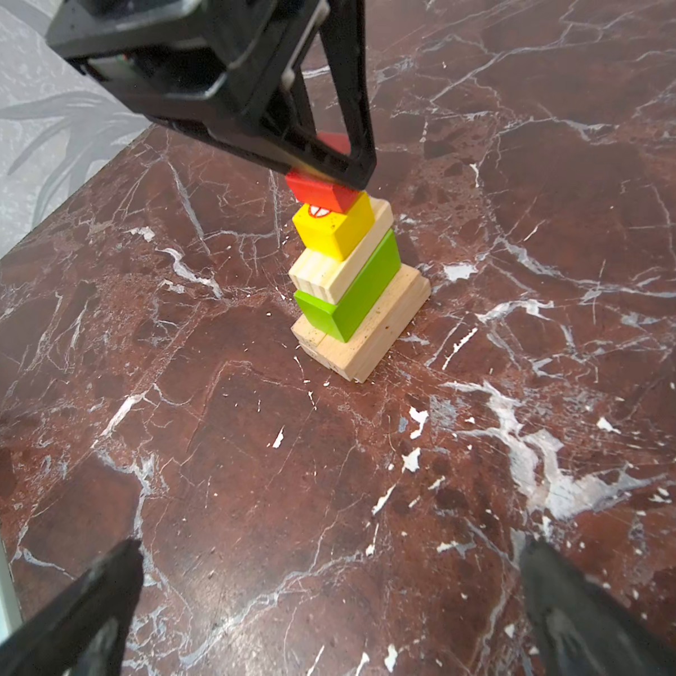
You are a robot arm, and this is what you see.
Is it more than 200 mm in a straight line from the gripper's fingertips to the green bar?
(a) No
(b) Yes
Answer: a
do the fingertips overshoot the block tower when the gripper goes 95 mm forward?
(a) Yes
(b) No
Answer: b
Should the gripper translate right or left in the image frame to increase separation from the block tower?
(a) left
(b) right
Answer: a
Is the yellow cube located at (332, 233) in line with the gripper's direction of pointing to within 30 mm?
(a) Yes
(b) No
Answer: b
